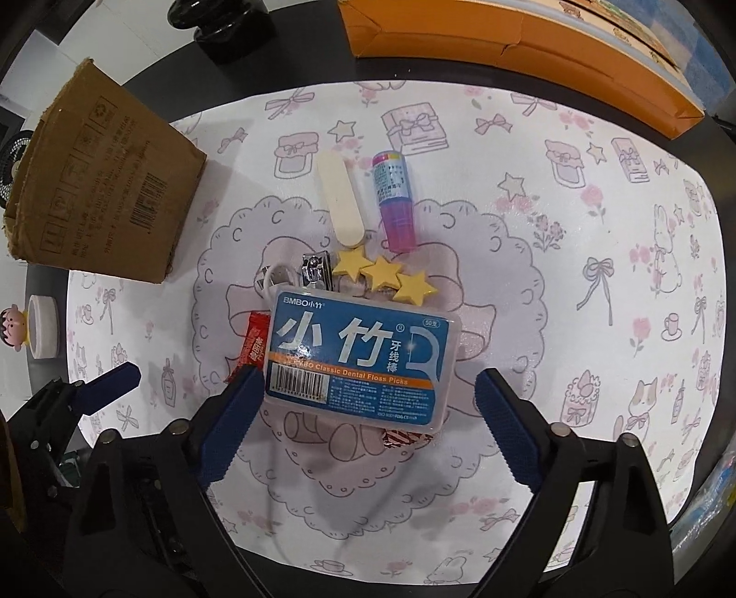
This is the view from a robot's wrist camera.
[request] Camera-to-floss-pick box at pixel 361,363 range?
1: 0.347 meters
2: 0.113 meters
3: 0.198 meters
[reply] 2: 0.113 meters
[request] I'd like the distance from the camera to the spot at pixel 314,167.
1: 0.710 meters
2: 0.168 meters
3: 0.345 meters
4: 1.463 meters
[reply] 2: 0.168 meters
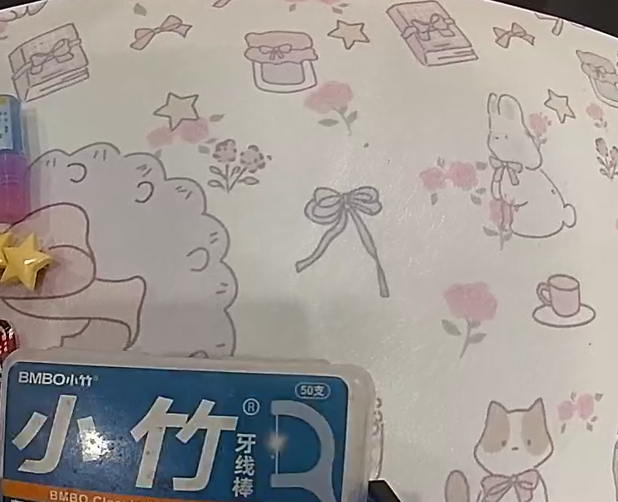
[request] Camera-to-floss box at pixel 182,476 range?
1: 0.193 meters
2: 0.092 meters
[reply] 2: 0.092 meters
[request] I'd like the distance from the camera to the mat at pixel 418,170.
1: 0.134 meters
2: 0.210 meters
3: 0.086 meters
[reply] 2: 0.210 meters
